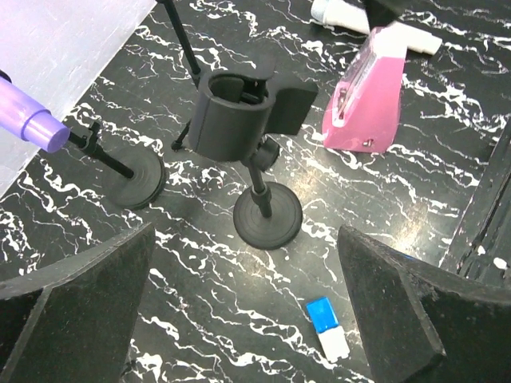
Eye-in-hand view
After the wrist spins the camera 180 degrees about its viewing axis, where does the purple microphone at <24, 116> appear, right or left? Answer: right
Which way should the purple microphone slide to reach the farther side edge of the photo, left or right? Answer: right
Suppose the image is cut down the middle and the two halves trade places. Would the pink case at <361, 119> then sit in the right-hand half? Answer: no
